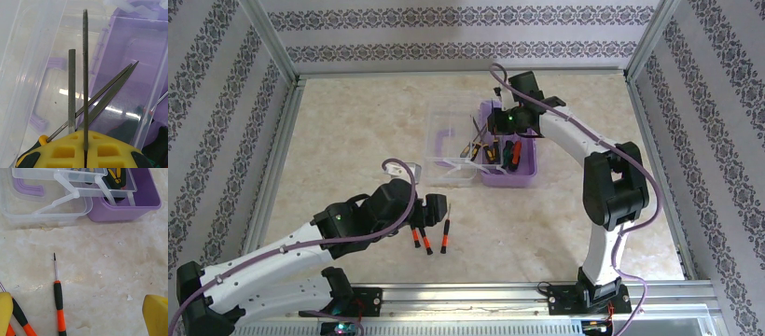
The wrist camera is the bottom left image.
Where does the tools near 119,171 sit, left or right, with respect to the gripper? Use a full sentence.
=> Compared with the jaws, the tools near 119,171 is off to the right.
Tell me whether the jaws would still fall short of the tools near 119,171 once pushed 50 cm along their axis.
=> no
